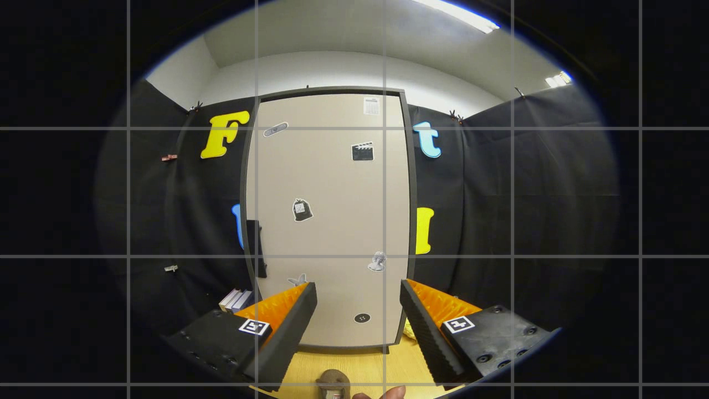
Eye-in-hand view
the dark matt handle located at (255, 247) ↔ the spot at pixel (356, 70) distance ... 133.7 cm
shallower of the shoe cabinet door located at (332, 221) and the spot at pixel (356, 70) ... The shoe cabinet door located at (332, 221)
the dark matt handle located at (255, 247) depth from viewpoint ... 34.3 cm
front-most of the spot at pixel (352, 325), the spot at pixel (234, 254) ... The spot at pixel (352, 325)
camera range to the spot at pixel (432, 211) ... 96.8 cm
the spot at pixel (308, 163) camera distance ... 36.1 cm
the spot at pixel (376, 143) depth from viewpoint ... 37.1 cm
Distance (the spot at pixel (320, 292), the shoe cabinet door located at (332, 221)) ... 19.2 cm
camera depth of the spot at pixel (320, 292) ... 36.6 cm
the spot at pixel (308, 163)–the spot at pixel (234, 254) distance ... 73.2 cm
